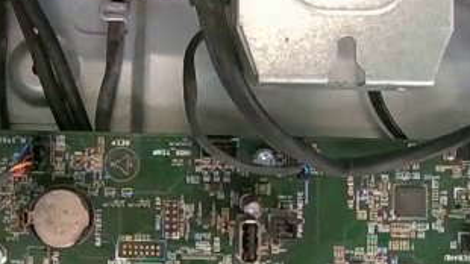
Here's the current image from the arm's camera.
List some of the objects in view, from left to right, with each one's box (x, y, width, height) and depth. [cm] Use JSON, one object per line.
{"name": "black cable", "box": [183, 32, 119, 146], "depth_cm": 22.4}
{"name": "cylindrical capacitor", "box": [240, 193, 24, 25], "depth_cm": 20.1}
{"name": "silver screw", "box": [253, 147, 24, 20], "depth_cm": 21.2}
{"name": "black cable", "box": [367, 91, 42, 49], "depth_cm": 21.7}

